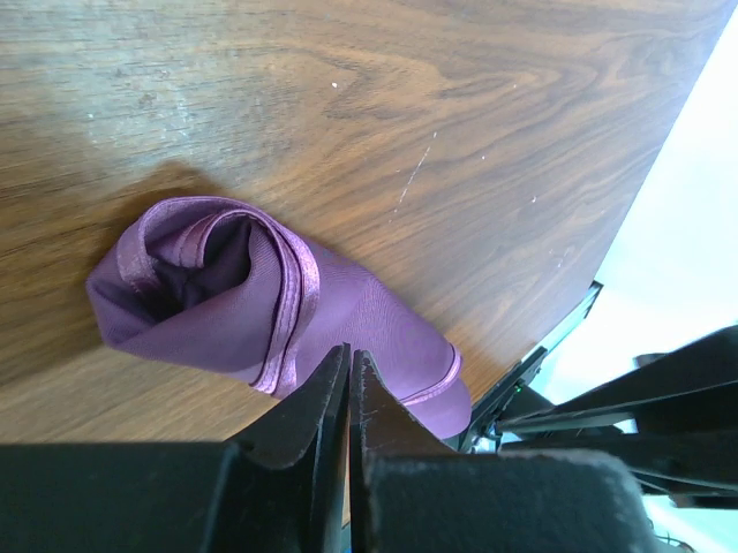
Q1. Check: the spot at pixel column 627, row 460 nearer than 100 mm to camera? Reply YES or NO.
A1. NO

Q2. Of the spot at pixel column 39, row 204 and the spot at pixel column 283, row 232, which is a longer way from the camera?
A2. the spot at pixel column 283, row 232

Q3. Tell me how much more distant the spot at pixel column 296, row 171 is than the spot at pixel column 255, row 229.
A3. approximately 22 mm

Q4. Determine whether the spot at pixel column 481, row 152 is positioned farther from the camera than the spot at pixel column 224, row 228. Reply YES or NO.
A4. YES

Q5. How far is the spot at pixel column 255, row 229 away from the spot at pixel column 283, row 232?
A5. approximately 8 mm

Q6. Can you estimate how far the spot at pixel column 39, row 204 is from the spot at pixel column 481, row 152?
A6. approximately 195 mm

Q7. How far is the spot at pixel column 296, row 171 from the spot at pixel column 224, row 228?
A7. approximately 37 mm

